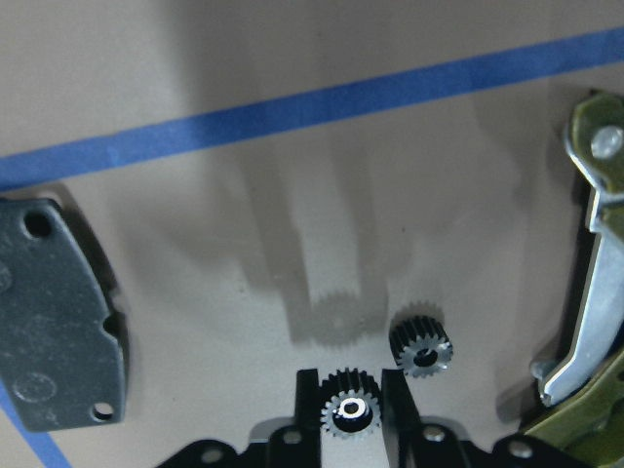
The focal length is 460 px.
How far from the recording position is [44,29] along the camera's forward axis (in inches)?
4.31

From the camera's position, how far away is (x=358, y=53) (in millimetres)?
123

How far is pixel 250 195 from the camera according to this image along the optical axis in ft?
0.457

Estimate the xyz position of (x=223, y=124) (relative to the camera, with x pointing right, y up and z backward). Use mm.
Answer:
(-27, 31, -128)

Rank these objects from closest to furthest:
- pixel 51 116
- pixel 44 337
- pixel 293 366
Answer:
pixel 51 116, pixel 44 337, pixel 293 366

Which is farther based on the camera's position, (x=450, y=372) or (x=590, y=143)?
(x=450, y=372)

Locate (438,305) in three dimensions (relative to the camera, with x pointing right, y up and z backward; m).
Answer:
(0.045, -0.027, -0.175)

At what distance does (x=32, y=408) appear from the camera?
16.4cm

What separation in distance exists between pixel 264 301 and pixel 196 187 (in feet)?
0.159

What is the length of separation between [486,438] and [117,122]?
21.8 centimetres

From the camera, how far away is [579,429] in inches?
7.59

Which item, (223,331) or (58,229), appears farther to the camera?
(223,331)

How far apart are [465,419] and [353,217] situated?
0.132 meters

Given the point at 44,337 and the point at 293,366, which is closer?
the point at 44,337

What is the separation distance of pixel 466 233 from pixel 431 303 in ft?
0.104

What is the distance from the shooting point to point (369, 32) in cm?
12.1

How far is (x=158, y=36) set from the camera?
0.371 ft

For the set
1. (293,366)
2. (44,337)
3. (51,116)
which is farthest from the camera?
(293,366)

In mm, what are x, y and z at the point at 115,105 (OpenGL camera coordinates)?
(-55, 35, -122)

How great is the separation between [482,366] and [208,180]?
0.466 ft

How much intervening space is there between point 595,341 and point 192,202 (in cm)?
15.9

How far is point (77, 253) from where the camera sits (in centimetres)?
14.0

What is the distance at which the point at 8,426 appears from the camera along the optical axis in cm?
17.7
